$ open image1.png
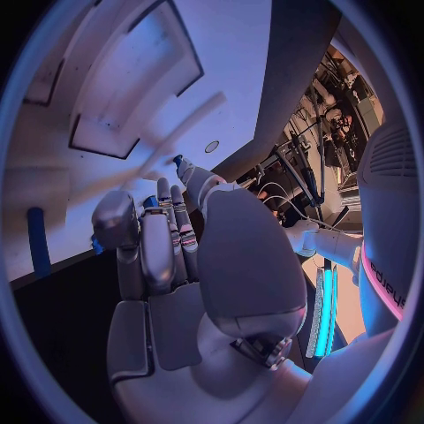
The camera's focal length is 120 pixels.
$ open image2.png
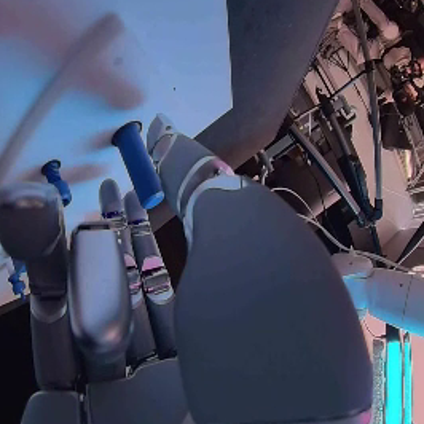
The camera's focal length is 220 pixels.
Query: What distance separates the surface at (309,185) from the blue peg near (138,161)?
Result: 1.432 m
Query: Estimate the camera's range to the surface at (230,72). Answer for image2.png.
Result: 0.159 m
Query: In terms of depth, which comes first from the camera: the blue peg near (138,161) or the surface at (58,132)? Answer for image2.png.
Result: The surface at (58,132)
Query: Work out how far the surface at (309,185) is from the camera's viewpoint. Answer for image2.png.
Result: 1.364 m
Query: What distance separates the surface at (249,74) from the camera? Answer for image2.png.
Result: 0.182 m
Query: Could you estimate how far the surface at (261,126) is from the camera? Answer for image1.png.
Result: 0.196 m
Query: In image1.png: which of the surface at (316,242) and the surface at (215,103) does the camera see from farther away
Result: The surface at (316,242)
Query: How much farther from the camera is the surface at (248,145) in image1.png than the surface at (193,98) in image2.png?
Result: 0.092 m
